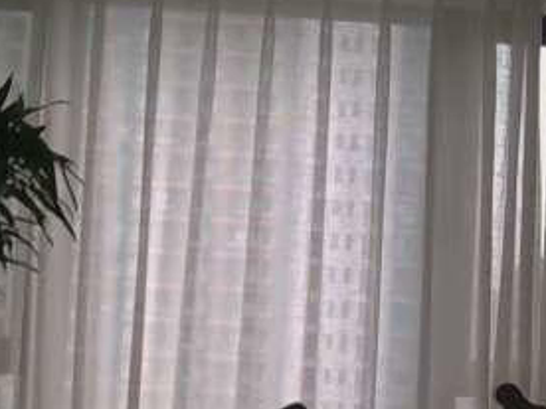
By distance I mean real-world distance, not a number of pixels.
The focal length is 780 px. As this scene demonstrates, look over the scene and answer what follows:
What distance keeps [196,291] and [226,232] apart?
0.718ft

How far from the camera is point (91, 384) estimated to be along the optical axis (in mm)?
2543

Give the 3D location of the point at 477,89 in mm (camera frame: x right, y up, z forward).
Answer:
(698, 388, 2678)

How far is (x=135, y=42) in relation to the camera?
2738mm

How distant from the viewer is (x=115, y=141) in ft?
8.804

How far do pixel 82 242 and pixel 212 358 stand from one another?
0.572m

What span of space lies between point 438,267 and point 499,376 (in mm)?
418

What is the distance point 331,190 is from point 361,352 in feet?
1.802

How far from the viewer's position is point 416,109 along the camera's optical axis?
8.758ft

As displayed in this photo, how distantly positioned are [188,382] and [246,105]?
0.938 metres

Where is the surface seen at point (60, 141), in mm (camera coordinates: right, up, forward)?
(-699, 202, 2699)

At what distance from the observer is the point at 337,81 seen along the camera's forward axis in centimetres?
269.2

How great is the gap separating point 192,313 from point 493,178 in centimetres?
110.6

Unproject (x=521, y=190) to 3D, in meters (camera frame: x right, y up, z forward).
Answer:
(0.843, 0.049, 2.617)

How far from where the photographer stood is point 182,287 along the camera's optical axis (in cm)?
258.5

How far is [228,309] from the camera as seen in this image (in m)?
2.567

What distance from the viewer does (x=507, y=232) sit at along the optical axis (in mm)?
2594

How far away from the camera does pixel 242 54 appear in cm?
271.7
